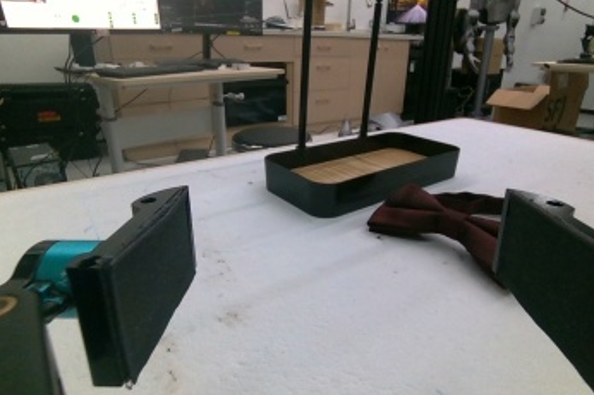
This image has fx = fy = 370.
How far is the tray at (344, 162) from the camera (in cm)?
38.2
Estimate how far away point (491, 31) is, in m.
3.07
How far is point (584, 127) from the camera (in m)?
3.18
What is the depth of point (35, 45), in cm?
250.0
